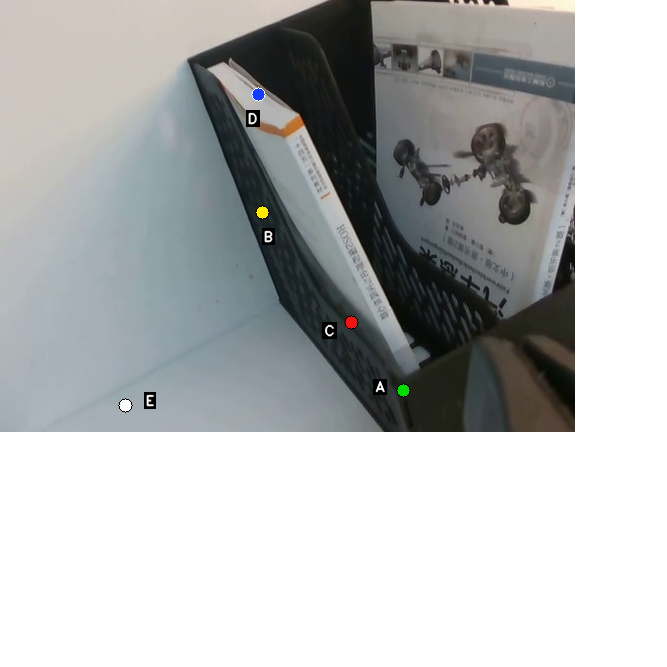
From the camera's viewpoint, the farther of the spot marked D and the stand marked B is the stand marked B.
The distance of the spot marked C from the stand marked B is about 135 millimeters.
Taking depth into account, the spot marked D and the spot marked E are 383 millimeters apart.
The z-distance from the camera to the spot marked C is 424 millimeters.
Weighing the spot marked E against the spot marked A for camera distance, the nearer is the spot marked A.
